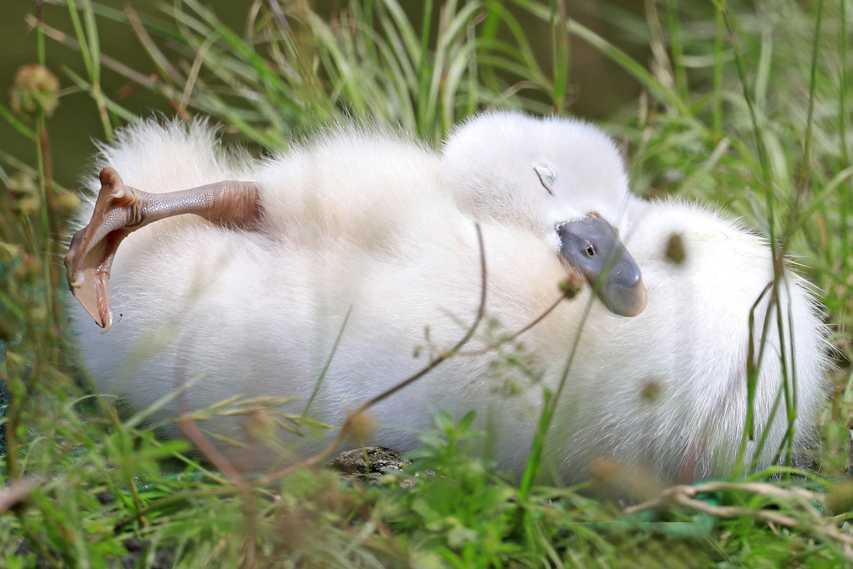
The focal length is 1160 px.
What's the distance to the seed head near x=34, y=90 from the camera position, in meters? Approximately 0.326 meters.
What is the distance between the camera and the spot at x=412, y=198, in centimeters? Approximately 40.2 centimeters.
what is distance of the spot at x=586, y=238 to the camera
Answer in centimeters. Approximately 39.1 centimeters.
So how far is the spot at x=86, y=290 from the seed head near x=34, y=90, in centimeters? Approximately 7.8 centimeters.
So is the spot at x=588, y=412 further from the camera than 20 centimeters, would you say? Yes.
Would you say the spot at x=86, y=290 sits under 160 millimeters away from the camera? No.
